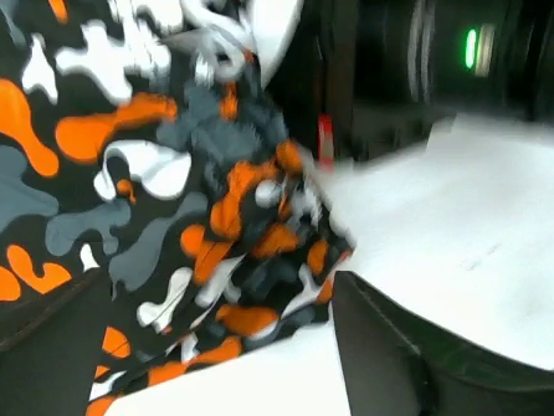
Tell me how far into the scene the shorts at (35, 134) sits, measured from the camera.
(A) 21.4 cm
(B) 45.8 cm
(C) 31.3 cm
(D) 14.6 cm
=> (A) 21.4 cm
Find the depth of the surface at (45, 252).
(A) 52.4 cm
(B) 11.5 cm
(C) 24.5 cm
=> (C) 24.5 cm
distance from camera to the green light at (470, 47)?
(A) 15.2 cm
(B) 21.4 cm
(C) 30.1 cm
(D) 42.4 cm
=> (A) 15.2 cm
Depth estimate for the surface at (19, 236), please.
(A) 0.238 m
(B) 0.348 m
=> (A) 0.238 m
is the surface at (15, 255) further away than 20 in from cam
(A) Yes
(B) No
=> (B) No
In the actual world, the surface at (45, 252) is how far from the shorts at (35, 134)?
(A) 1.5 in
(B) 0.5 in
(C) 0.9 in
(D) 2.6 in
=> (D) 2.6 in
